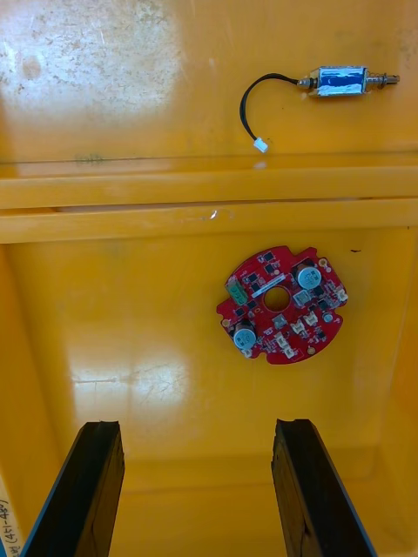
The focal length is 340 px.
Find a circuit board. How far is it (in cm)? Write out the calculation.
Location: (309, 318)
Endpoints: (231, 340), (334, 271)
Span in pixels = sqrt((334 - 231)^2 + (340 - 271)^2) = 124 px
Physical span ≈ 8.9 cm
Depth = focal length * physical span / span in pixels = 340 * 8.9 / 124 = 24.4 cm
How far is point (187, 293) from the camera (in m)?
0.26
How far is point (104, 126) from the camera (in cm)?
21.8
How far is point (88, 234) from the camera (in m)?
0.18
